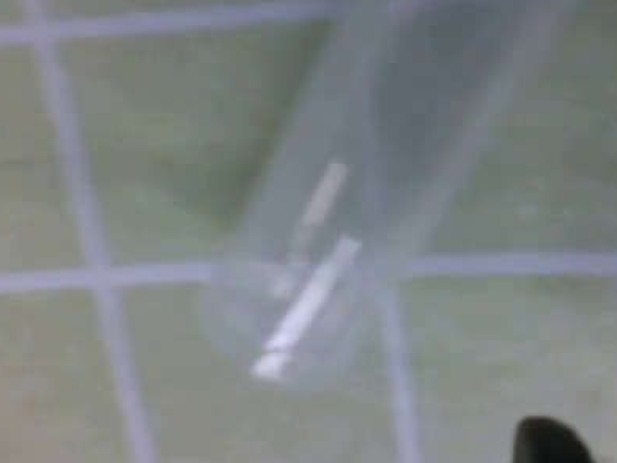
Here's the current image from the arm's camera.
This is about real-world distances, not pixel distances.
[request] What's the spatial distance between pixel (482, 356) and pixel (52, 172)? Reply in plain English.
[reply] Between pixel (482, 356) and pixel (52, 172), the distance is 0.086 m.
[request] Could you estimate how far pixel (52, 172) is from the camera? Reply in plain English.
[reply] The range from the camera to pixel (52, 172) is 0.177 m.
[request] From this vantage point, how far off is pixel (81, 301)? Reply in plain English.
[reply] Looking through the camera, pixel (81, 301) is about 0.186 m away.
